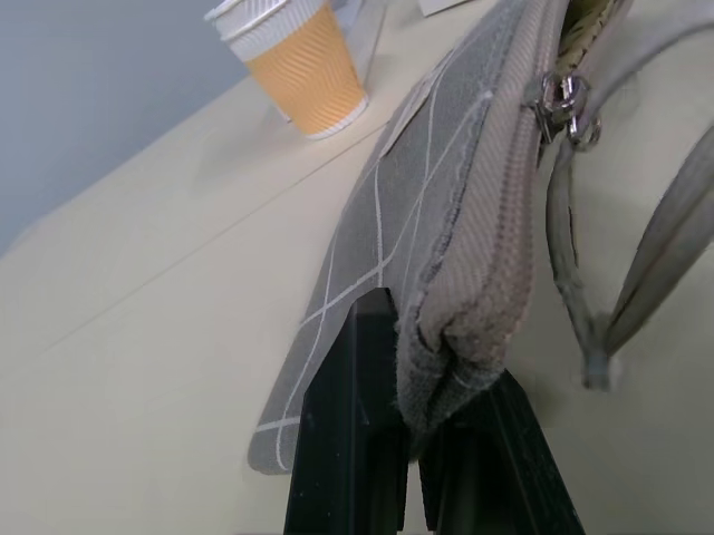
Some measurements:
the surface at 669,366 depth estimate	91 millimeters
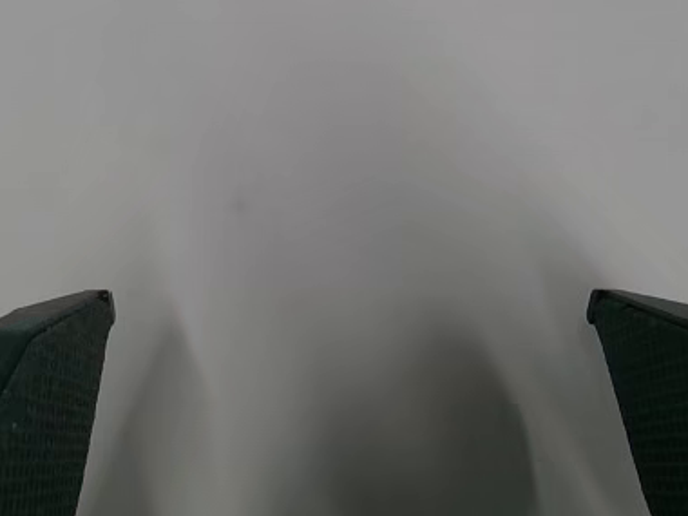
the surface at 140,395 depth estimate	115 millimeters
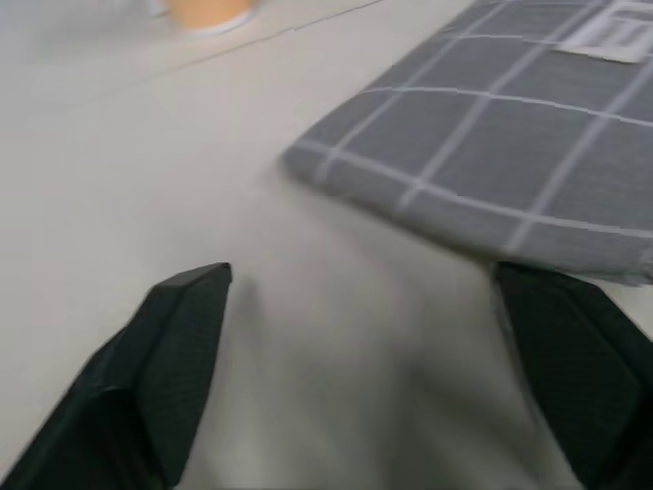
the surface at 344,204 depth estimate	129 millimeters
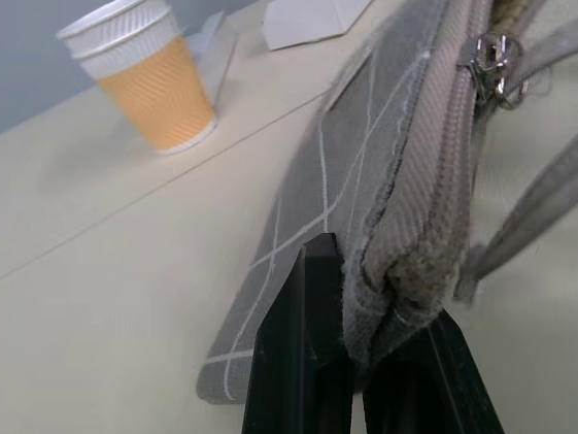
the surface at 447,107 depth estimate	64 millimeters
